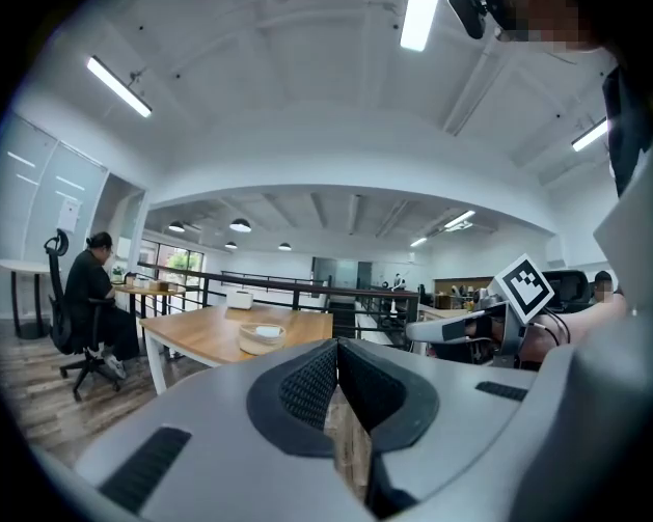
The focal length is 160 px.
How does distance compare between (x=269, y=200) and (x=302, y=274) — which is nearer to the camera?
(x=269, y=200)

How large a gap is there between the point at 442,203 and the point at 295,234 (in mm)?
5758

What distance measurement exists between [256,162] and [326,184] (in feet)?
3.62

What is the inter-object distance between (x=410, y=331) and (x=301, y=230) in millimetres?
6749

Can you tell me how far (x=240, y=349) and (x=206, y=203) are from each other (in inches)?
260.00

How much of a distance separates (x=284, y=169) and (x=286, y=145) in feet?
1.43

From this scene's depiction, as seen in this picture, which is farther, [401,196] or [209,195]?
[209,195]

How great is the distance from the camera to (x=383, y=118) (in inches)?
69.04

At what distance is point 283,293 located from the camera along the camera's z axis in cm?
700.5

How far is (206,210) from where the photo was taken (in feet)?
17.64

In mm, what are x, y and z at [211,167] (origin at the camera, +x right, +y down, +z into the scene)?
(-1889, -1521, 2022)

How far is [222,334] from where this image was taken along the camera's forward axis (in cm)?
67.9

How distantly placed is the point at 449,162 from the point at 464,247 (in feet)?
15.31

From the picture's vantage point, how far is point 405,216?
508.8cm

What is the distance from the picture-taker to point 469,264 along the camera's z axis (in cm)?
438.4

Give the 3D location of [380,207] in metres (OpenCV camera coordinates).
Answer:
(1.800, -1.815, 4.935)

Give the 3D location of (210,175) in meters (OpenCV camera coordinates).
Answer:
(-1.852, -1.347, 1.999)

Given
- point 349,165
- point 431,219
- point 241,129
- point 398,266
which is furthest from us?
point 398,266

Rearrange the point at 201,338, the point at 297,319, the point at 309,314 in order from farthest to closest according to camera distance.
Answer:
the point at 309,314
the point at 297,319
the point at 201,338

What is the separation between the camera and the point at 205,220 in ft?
18.27

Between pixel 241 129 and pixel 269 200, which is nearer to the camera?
pixel 241 129

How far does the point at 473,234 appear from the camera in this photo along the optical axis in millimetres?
4330

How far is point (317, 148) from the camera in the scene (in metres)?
1.81
